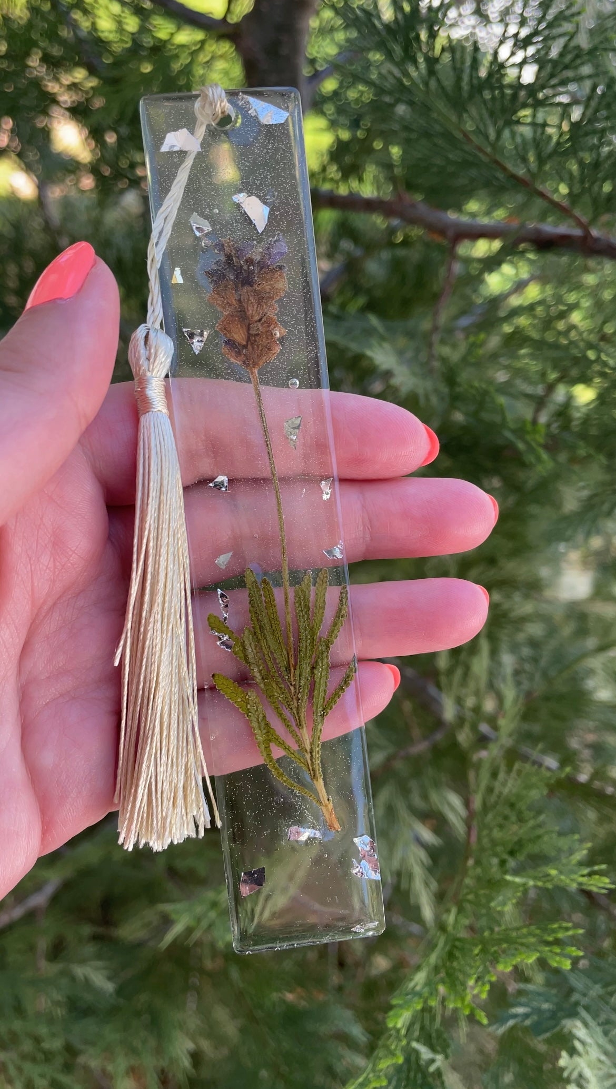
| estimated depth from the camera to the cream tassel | 17.4 cm |
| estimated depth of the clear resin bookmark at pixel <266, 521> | 18.5 cm |
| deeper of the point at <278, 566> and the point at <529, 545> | the point at <529, 545> |
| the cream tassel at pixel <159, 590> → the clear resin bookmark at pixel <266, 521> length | 2.4 cm |
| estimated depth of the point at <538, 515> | 21.5 cm |
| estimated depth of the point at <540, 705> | 21.3 cm |
